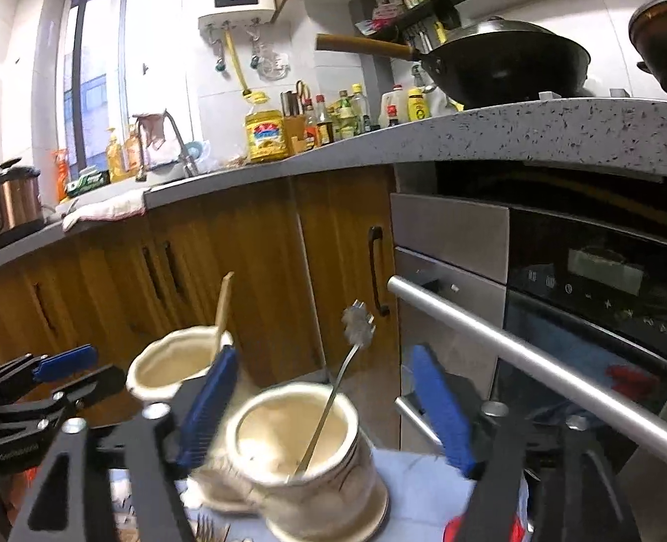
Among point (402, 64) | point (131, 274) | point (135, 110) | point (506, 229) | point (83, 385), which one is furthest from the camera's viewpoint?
point (135, 110)

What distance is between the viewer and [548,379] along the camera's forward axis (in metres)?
0.175

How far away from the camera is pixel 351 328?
0.179 metres

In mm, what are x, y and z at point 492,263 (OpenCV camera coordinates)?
(154, -7, 267)

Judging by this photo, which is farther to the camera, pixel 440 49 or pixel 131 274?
pixel 131 274

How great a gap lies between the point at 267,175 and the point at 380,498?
0.744 metres

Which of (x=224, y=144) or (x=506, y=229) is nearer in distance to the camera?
(x=506, y=229)

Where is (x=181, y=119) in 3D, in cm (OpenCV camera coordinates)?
(-72.2, -73.3, 120.5)

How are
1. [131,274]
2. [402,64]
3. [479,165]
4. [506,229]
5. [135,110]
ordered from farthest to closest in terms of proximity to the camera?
[135,110] → [402,64] → [131,274] → [479,165] → [506,229]

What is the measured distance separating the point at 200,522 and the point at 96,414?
0.907 m

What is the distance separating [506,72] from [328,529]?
0.585 m

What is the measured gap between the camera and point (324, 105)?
3.205 ft

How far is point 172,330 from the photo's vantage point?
2.548 feet

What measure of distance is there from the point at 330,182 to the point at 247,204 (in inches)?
12.00

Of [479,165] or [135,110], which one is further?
[135,110]

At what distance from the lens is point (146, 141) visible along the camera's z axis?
2.829ft

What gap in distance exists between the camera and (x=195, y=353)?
216mm

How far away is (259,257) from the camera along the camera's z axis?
2.745 ft

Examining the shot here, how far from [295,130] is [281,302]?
0.684 metres

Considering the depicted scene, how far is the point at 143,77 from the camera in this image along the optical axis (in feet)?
3.474

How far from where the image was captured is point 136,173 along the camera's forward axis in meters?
1.093

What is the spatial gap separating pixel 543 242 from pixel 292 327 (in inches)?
31.83

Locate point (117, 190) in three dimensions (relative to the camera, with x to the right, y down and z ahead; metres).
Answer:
(-0.908, -0.343, 1.021)
